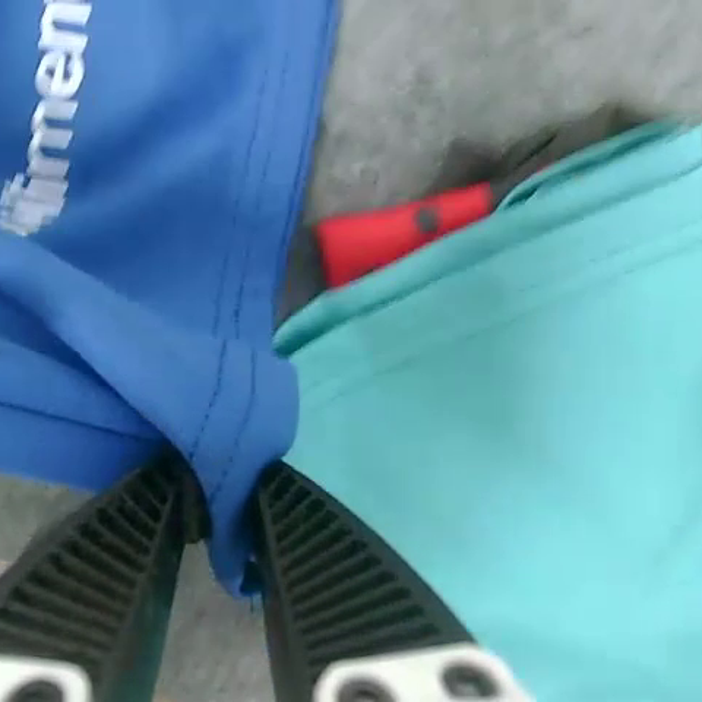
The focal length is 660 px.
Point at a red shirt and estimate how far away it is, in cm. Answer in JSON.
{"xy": [402, 233], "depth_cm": 21.2}
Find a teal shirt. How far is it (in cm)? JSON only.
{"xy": [521, 411], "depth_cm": 17.9}
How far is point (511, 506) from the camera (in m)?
0.184
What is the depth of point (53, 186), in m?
0.196
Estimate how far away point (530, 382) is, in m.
0.177
